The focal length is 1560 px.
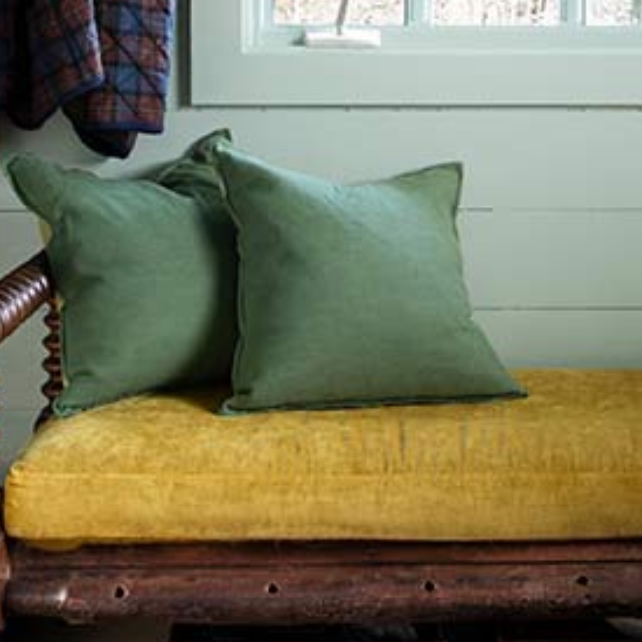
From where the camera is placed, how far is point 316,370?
100 inches

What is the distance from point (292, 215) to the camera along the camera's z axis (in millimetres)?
2621

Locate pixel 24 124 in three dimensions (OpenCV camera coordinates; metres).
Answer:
(-0.55, -0.37, 2.94)

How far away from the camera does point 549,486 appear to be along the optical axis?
7.82 feet

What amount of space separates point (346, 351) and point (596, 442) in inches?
17.0

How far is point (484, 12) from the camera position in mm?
3100

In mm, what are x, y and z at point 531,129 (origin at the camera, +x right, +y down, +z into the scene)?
(409, -373, 3018)

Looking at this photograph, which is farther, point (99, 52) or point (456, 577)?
point (99, 52)

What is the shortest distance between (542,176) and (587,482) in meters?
0.84

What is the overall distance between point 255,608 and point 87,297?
23.7 inches

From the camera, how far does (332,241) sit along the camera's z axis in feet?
8.56

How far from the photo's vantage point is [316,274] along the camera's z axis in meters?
2.58

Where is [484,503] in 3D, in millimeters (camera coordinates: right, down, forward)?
(248, 274, 2385)

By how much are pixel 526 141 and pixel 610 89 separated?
19 centimetres

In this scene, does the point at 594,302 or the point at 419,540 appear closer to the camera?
the point at 419,540

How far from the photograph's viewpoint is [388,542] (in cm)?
243

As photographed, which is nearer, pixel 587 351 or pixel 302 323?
pixel 302 323

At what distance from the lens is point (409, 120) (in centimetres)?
303

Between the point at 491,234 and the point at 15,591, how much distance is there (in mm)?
1155

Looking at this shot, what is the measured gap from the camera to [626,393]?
2702 mm

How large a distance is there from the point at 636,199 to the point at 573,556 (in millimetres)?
893
